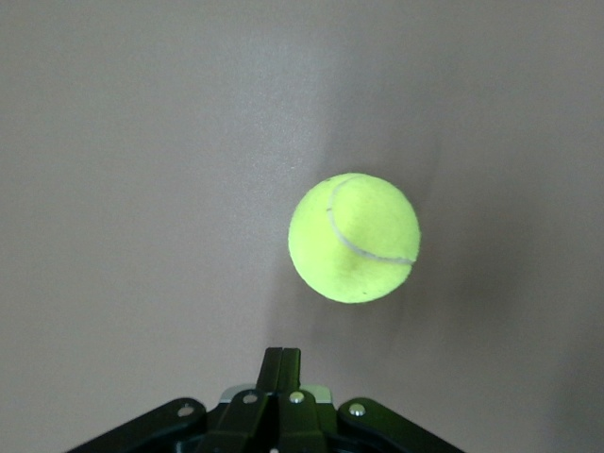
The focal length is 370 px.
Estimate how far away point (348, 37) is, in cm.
20.7
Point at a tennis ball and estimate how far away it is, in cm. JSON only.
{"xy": [353, 238], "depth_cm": 16.2}
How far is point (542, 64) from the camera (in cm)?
19.8
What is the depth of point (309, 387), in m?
0.175
